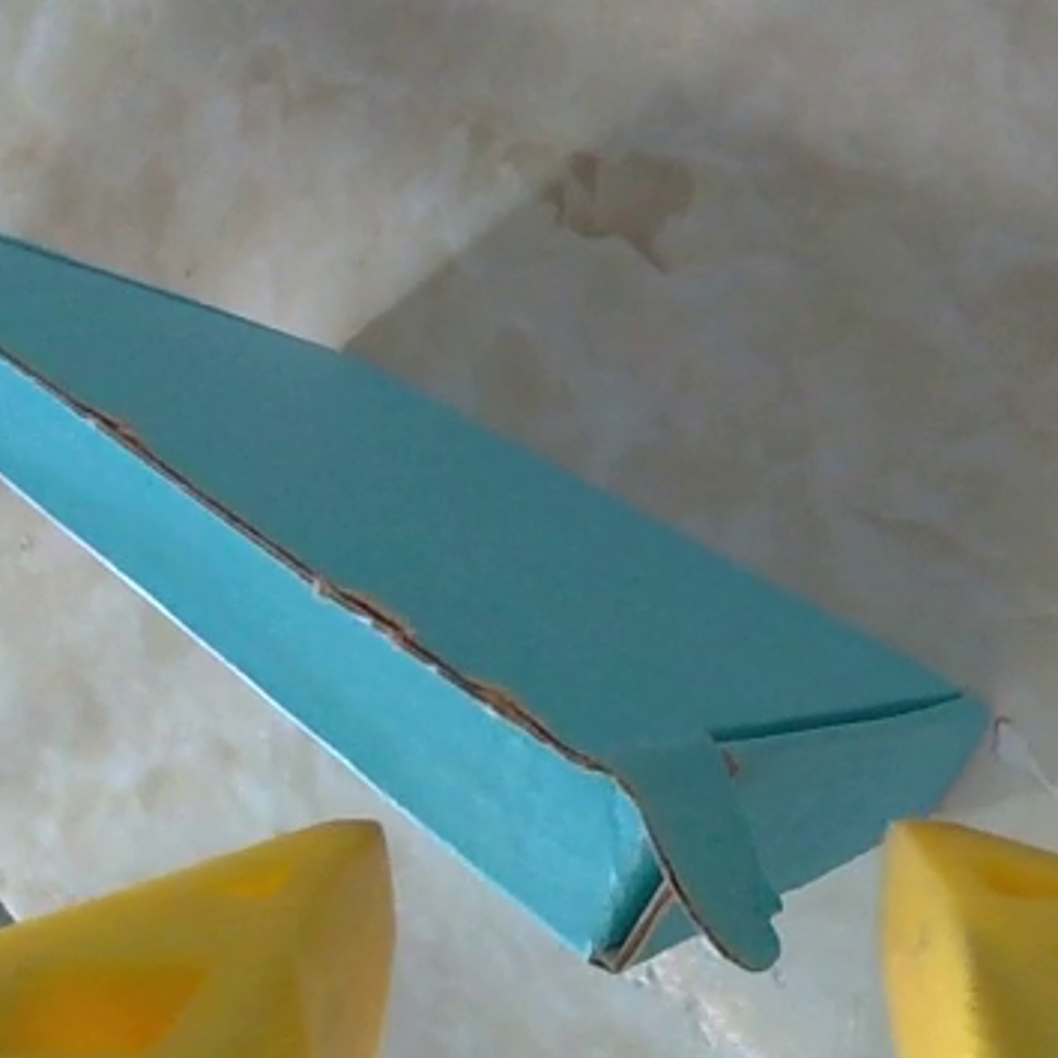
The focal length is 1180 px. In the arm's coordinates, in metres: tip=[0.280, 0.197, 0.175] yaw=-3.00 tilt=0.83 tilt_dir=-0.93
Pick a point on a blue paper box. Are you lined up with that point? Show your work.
Blue paper box: at (706, 715)
Going straight down, the gripper lands at: (1015, 797)
Error right in the picture ≈ -0.017 m
Error up in the picture ≈ 0.015 m
Picture right, in the arm's axes = (cos(yaw), sin(yaw)) = (cos(-3.00), sin(-3.00)) = (-0.990, -0.141)
Picture up, in the arm's axes = (-sin(yaw), cos(yaw)) = (0.141, -0.990)
Move = error right * picture right + error up * picture up = -0.017 * (-0.990, -0.141) + 0.015 * (0.141, -0.990) = (0.019, -0.012) m
New position = tip + move = (0.280, 0.197) + (0.019, -0.012) = (0.299, 0.185) m
Length of the move = sqrt(0.019^2 + (-0.012)^2) = 0.022 m
Lined up (within 0.02 m)? 0.022 >= 0.02, so no
